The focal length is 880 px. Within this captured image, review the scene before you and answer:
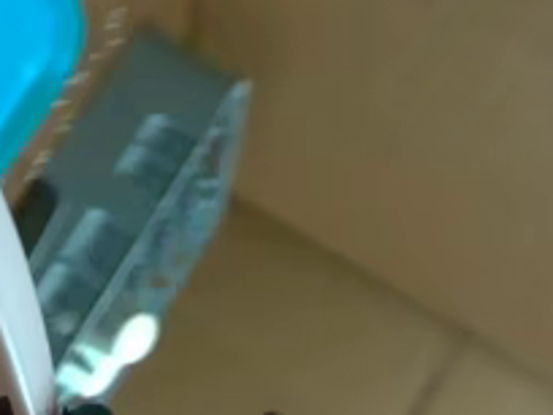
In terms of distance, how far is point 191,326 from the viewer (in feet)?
4.279

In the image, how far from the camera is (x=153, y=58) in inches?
29.09

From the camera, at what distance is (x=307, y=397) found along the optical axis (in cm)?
130.9

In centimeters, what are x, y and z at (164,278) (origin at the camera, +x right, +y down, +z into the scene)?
(-13.3, 8.3, 105.0)

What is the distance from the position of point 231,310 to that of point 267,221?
139 millimetres

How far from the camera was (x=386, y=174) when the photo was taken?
1.020 m

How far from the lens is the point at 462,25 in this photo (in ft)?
2.358

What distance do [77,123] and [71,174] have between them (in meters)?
0.044

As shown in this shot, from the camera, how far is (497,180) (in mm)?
902

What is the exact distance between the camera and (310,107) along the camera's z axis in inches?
37.93

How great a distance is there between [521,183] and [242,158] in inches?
15.80

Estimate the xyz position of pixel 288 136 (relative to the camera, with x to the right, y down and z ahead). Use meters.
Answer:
(0.011, -0.083, 1.060)

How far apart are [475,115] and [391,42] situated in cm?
10.1

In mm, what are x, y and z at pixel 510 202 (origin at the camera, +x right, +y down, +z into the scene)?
(216, -8, 929)

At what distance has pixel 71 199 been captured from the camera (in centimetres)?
70.4

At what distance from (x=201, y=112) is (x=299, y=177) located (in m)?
0.427

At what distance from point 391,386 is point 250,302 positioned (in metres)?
0.221

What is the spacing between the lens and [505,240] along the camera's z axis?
1.018 meters

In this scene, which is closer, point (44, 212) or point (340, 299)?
point (44, 212)
